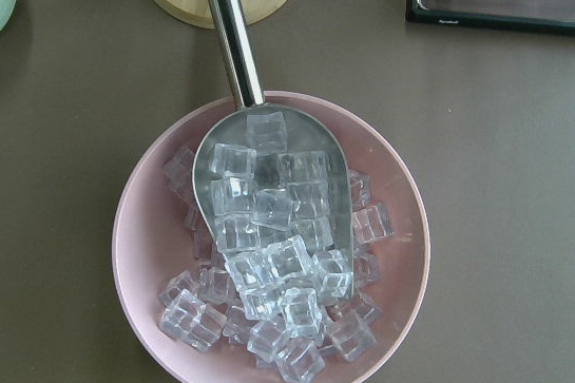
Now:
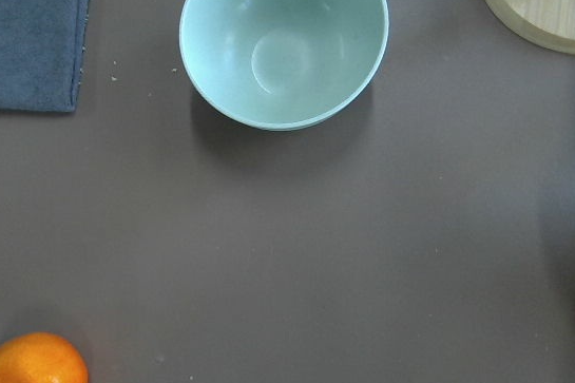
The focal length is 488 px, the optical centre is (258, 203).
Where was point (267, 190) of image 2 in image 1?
out of view
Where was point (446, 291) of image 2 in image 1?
[66, 212]
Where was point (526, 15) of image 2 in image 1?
out of view
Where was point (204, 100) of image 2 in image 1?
out of view
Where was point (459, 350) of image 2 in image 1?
[69, 260]
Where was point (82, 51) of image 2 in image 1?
out of view
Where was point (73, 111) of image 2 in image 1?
out of view
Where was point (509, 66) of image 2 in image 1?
[145, 30]
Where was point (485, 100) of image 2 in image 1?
[122, 56]
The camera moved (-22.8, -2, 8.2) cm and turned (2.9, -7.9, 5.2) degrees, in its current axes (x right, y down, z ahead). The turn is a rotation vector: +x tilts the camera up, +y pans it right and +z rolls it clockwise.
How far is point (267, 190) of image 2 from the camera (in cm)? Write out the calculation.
In image 1: out of view, so can't triangulate
Depth ~ 35.9 cm
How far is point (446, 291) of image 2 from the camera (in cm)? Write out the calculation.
In image 1: (66, 212)
Lens distortion: small
Corrected for the turn = (66, 212) rotated by (-2.9, 7.9, -5.2) degrees = (142, 250)
Disparity in x = 142 - 446 = -304 px
Pixels from centre = 142 - 258 = -116 px
Depth = (focal length * move right - pixels from centre * move ahead) / disparity = (488 * (-22.8) - (-116) * 8.2) / (-304) = (-11126.4 - (-951.2)) / (-304) = -10175.2 / (-304) = 33.5 cm
